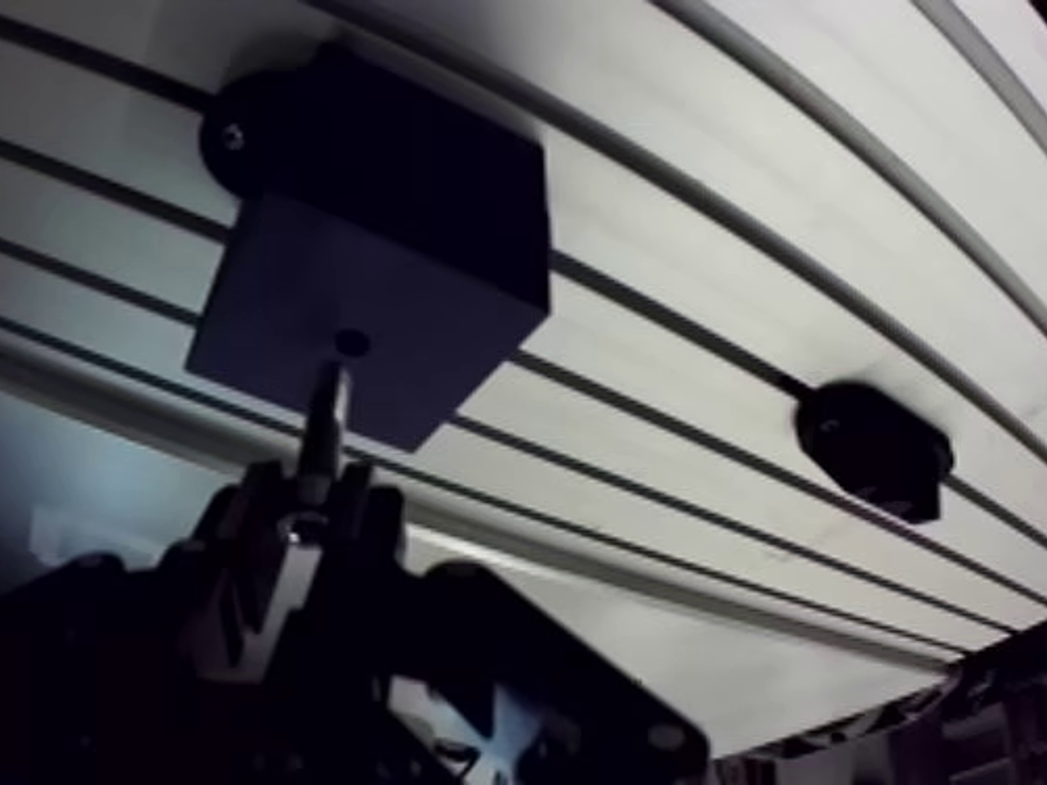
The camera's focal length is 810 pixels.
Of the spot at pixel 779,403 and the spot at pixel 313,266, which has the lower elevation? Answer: The spot at pixel 779,403.
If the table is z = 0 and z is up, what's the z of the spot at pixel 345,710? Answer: 18.0 centimeters.
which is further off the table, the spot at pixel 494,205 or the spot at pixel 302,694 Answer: The spot at pixel 302,694.
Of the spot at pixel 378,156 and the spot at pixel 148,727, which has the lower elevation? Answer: The spot at pixel 378,156.
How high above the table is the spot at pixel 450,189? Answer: 4.2 centimeters.
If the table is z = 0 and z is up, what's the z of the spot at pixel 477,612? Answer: 15.8 centimeters.
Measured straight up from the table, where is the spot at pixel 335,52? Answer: 0.0 centimeters.
